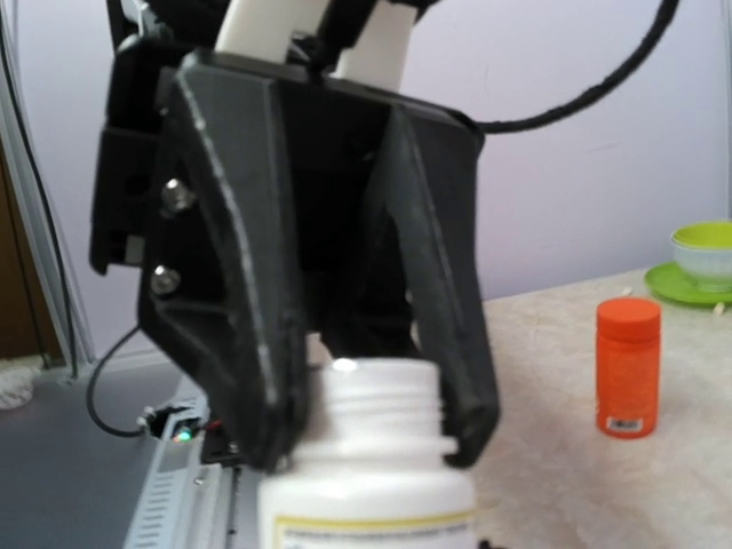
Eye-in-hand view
The camera is separated from the orange bottle at (628, 366) by forty-two centimetres.
Taking pixel (383, 44) as the reference, pixel (531, 172) is farther away by sixty-three centimetres.
distance from the orange bottle at (628, 366) to pixel (164, 173) is roughly forty centimetres
In the real scene, pixel (374, 522) and pixel (383, 44) are separated by thirteen centimetres, point to point.
Measured from the camera, pixel (183, 235) is twelve centimetres away.
From where the picture was taken, pixel (164, 173) is about twelve centimetres away.
